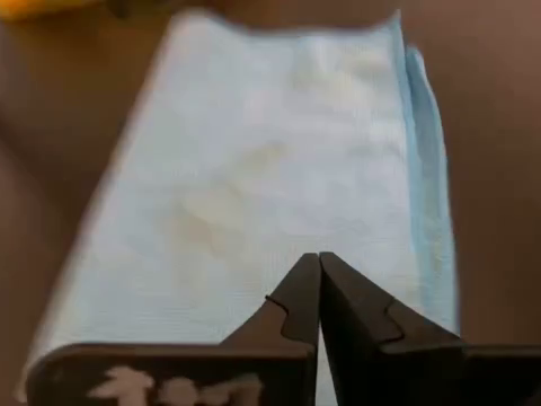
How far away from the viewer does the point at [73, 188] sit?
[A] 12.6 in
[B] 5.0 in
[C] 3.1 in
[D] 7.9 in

D

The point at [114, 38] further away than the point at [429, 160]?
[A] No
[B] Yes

B

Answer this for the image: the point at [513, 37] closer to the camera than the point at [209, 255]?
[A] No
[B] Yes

A

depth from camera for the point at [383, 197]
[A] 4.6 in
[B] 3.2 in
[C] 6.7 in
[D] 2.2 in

C

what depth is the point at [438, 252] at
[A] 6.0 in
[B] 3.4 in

A

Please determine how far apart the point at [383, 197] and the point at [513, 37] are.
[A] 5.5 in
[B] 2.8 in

A

